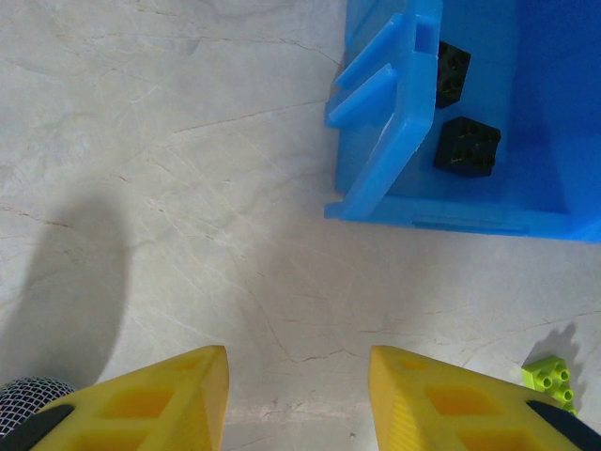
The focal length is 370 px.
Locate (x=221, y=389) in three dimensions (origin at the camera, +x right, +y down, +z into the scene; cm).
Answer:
(-1.7, 3.8, 8.6)

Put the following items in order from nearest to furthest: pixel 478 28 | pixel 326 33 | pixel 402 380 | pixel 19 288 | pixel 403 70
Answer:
pixel 402 380 < pixel 403 70 < pixel 19 288 < pixel 326 33 < pixel 478 28

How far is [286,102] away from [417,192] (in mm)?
105

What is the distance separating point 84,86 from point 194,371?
196mm

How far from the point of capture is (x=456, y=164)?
0.772ft

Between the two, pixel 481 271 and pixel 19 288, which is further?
pixel 481 271

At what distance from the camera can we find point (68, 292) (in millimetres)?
207

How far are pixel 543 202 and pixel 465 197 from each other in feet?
0.151

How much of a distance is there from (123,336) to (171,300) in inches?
1.34

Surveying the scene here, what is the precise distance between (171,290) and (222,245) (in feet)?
0.131

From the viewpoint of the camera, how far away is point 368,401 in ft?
0.821

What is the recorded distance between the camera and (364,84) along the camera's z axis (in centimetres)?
15.3

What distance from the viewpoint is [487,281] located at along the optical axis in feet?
0.880

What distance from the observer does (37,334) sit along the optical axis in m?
0.204

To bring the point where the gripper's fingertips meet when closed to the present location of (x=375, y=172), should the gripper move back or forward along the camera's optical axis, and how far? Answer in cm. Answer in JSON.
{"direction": "forward", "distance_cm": 5.9}

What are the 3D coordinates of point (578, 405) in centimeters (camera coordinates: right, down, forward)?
(22.5, 14.2, 29.0)

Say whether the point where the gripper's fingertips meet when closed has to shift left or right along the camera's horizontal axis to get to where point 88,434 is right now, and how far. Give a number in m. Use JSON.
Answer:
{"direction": "left", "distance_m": 0.033}

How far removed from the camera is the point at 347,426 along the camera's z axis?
0.812 ft

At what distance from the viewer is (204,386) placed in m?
0.072

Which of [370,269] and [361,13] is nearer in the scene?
[361,13]

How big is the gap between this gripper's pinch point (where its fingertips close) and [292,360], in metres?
0.154

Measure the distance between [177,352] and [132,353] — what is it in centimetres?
2.5

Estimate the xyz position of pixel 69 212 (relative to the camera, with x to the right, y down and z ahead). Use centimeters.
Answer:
(-12.7, -0.8, 20.6)

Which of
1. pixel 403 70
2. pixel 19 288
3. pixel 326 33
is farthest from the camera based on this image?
pixel 326 33

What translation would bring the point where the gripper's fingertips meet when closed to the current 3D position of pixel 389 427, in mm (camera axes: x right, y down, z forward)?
(19, 7, -16)

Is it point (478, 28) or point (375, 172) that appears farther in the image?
point (478, 28)

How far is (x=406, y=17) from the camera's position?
13.3 centimetres
